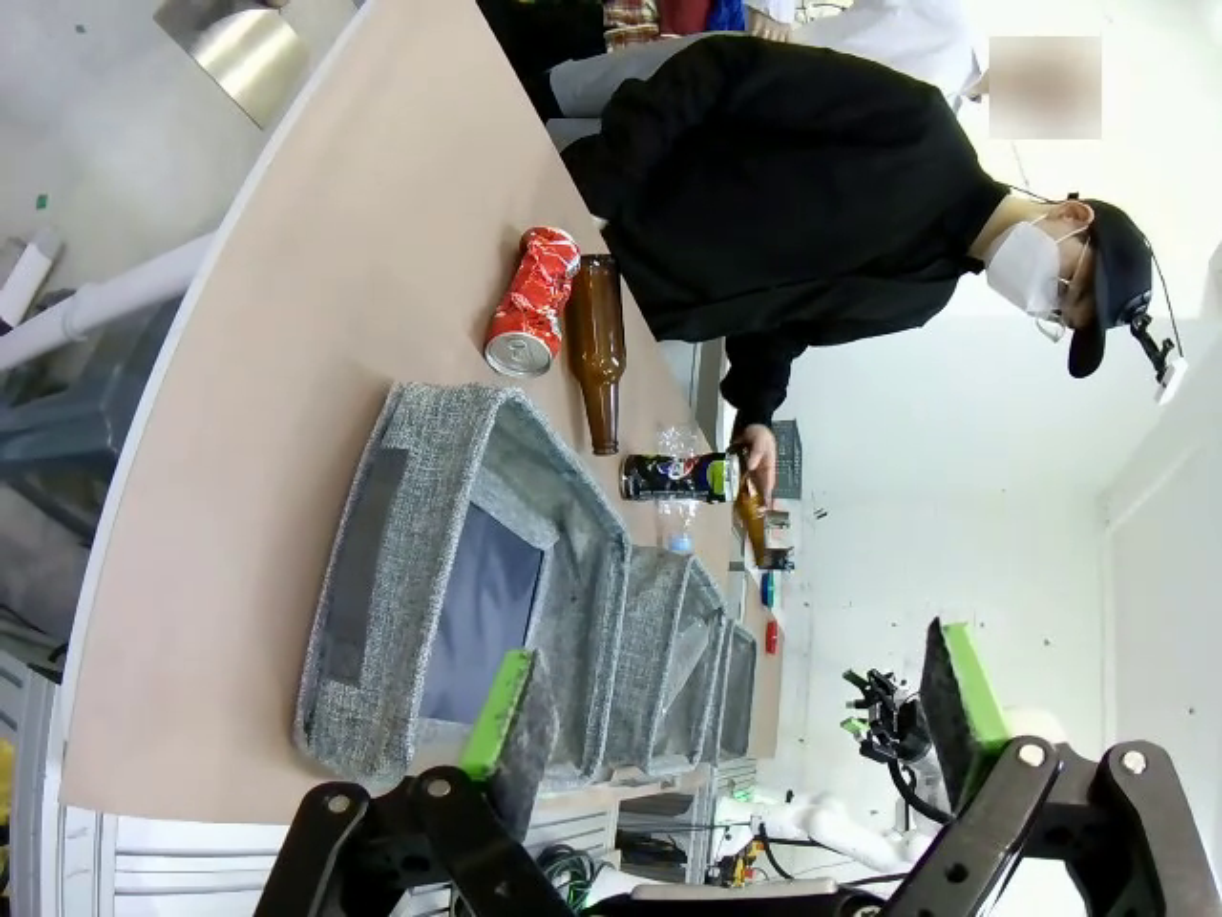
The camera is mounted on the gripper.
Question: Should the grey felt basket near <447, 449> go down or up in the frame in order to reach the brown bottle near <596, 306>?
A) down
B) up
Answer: B

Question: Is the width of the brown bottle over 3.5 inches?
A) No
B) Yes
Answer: A

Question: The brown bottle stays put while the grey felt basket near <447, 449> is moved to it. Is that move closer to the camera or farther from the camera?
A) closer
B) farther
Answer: B

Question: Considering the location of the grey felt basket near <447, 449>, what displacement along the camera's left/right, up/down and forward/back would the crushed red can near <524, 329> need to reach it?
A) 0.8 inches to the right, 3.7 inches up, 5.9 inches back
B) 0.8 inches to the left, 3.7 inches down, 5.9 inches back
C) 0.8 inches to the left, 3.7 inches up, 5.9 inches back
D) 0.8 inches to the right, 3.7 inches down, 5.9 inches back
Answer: B

